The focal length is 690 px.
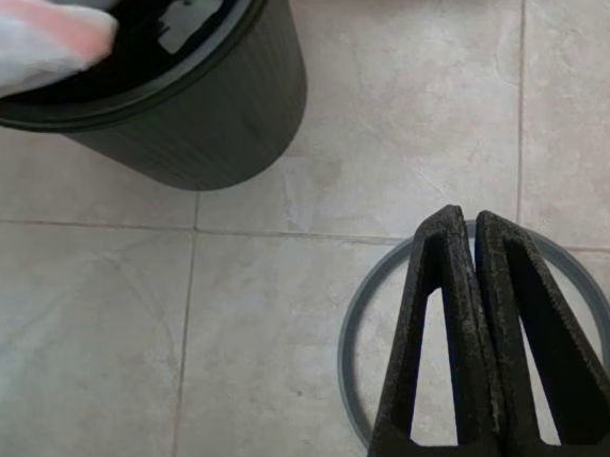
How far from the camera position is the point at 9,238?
2.303ft

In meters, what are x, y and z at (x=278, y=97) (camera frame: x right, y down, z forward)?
(-0.019, -0.106, 0.572)

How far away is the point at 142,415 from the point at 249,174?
242mm

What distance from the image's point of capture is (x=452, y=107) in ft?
2.138

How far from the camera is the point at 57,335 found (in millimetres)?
675

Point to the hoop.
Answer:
[603,323]

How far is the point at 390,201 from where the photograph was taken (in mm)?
649

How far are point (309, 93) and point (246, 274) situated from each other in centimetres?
18.6

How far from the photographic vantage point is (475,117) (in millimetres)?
646

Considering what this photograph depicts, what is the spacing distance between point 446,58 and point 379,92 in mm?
74

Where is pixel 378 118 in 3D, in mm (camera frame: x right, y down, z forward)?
(72, -106, 663)

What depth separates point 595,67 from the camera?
2.080 feet

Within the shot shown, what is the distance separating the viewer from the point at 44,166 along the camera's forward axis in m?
0.713

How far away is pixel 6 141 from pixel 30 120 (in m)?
0.320

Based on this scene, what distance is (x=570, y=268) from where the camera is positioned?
60.3 cm
